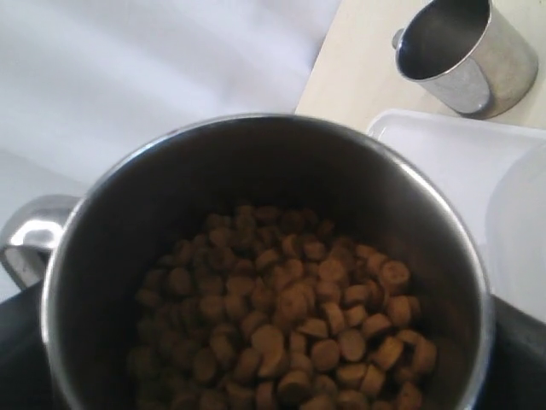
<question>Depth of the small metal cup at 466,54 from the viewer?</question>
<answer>35.0 cm</answer>
